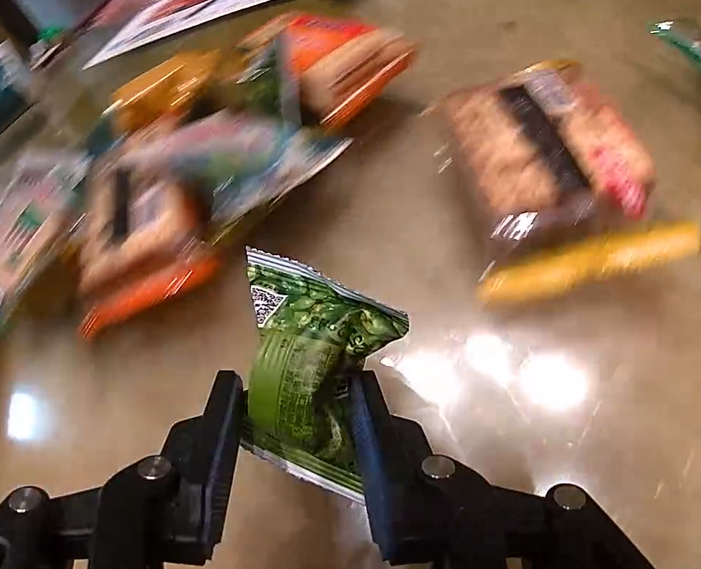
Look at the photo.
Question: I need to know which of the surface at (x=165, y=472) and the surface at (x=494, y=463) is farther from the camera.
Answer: The surface at (x=494, y=463)

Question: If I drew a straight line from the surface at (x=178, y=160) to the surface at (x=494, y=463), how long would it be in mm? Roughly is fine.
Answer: 169 mm

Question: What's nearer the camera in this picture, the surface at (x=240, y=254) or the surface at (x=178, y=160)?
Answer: The surface at (x=178, y=160)

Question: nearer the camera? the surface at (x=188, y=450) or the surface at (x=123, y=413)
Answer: The surface at (x=188, y=450)

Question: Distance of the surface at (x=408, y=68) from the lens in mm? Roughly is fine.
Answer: 248 mm

